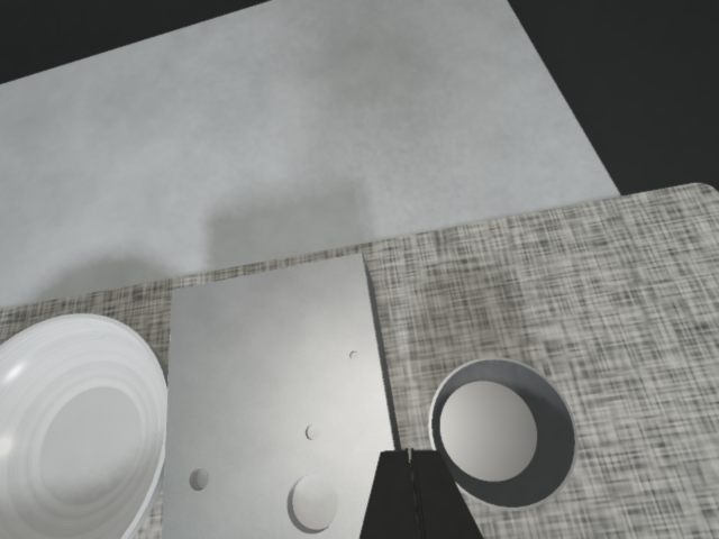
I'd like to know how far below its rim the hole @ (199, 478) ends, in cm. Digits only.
0.7

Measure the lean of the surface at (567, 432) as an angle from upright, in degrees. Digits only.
3

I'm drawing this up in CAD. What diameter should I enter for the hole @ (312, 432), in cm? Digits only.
0.7

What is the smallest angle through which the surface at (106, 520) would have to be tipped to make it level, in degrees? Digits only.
27

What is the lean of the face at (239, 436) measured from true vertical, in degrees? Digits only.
90

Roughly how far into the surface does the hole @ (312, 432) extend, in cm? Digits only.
0.4

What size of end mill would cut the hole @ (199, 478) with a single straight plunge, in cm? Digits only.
1.0

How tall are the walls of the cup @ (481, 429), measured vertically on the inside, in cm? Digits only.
4.4

